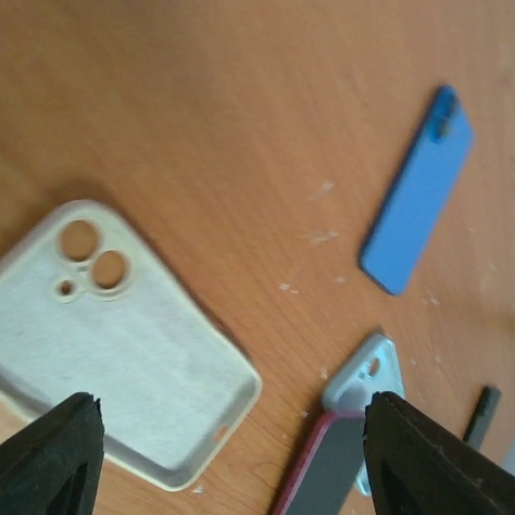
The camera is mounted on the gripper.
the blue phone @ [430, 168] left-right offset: Right: 14.3 centimeters.
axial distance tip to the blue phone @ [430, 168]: 23.7 centimeters.
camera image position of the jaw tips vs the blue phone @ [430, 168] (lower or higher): Lower.
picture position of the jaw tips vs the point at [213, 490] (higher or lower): Higher.
